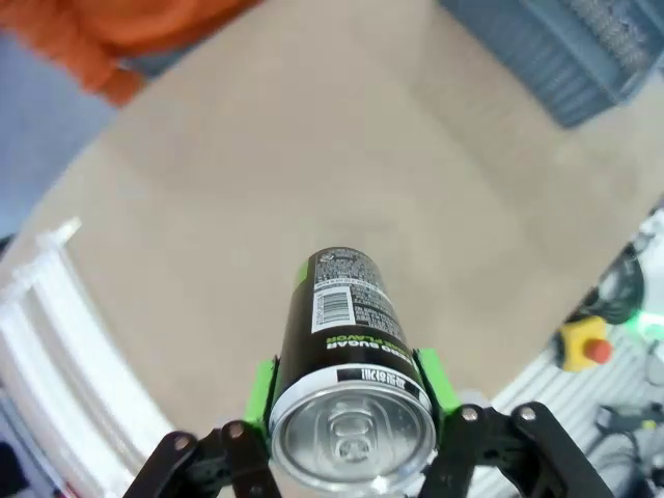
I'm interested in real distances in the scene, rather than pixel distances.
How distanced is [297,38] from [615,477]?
0.988 m

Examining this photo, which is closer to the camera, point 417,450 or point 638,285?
point 417,450

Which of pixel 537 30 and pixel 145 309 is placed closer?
pixel 537 30

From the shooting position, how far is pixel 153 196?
0.423 m

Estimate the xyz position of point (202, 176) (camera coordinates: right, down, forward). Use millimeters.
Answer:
(-165, -110, 424)

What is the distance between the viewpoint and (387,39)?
43.1 centimetres

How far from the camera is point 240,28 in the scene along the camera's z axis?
43.0 cm

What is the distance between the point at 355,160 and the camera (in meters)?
0.425

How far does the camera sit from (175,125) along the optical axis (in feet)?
1.397

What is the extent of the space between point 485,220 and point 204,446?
405mm

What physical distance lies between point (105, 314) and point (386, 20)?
0.541 m

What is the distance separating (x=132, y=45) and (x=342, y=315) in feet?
1.784

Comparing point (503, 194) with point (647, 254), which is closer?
point (503, 194)

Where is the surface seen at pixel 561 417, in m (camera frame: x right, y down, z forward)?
(0.396, 0.266, 0.552)

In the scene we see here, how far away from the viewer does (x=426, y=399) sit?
0.110 meters

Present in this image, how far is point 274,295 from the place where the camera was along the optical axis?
0.420 meters

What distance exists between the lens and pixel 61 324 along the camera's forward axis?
414 mm
